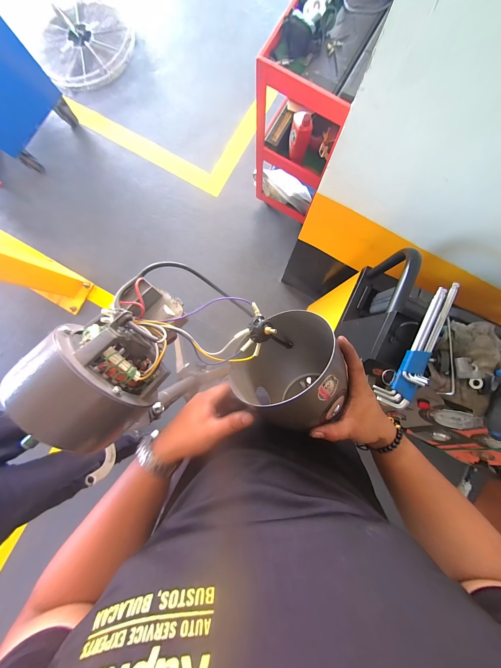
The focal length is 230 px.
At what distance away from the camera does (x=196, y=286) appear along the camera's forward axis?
1.32 m

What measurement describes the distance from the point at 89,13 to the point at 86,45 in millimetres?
203

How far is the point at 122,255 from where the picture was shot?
4.799ft

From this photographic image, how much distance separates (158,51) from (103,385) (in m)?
2.19

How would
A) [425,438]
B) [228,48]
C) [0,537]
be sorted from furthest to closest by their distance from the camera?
1. [228,48]
2. [0,537]
3. [425,438]

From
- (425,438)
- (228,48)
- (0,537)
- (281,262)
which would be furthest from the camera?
(228,48)

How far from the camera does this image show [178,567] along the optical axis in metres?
0.18

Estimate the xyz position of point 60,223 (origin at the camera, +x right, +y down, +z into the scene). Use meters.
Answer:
(-1.161, -0.675, 1.391)

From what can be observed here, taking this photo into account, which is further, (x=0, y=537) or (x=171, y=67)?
(x=171, y=67)

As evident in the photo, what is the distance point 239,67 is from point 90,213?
133.7cm

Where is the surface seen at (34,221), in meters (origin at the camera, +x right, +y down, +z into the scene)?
(-1.313, -0.684, 1.383)

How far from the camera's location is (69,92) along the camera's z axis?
1381 mm

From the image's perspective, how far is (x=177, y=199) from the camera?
1416mm

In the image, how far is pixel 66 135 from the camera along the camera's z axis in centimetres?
136.9

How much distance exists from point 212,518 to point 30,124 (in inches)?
82.90

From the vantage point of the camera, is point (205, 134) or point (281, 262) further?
point (205, 134)

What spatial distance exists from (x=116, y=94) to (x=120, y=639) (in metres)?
2.19

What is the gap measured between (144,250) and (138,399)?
1431 millimetres

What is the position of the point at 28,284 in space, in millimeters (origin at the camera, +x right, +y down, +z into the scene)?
(-1285, -286, 1314)

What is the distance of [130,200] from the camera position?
140.3 cm

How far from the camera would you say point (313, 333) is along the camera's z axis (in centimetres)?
38.1

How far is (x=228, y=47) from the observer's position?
146.6 cm
